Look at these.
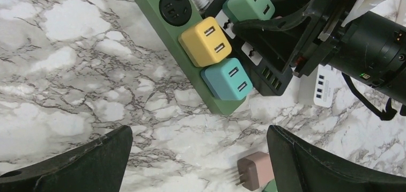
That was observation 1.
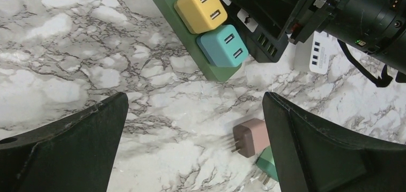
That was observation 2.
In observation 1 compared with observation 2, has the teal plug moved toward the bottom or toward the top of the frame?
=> toward the bottom
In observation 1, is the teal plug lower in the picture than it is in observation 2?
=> yes
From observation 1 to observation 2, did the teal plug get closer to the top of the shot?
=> yes
